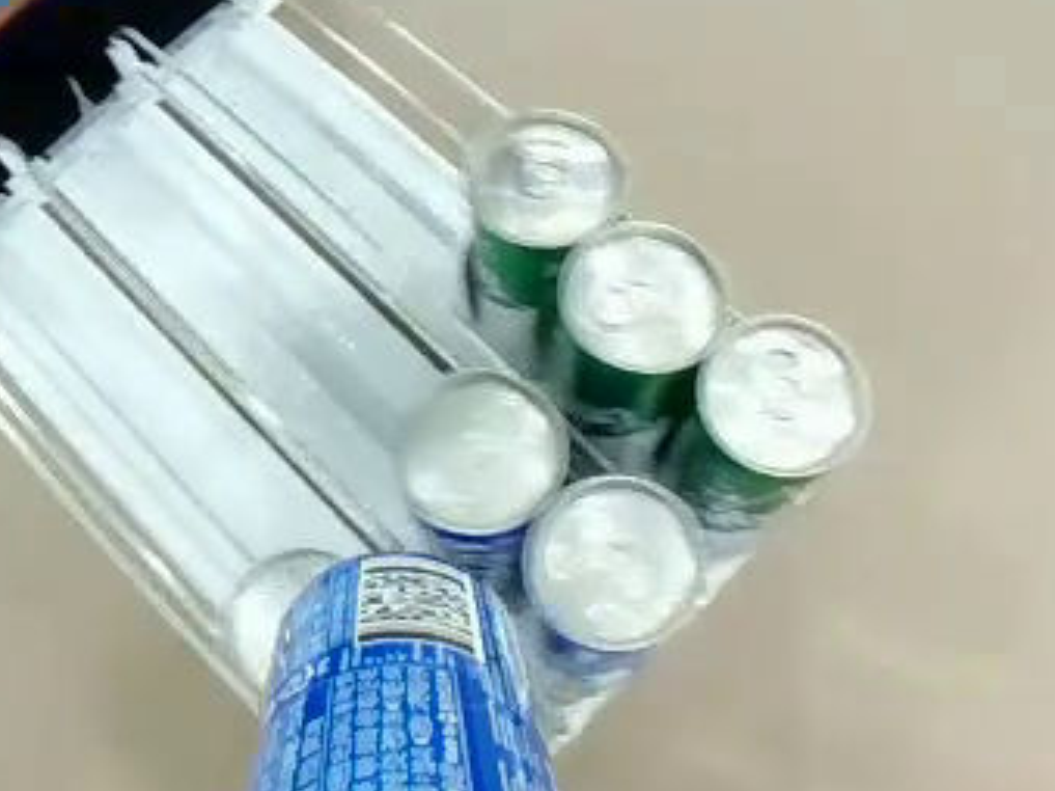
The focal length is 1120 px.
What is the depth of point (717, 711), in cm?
45.0
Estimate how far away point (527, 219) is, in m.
0.346
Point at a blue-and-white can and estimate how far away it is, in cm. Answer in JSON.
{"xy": [487, 437], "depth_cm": 33.3}
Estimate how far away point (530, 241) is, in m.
0.345
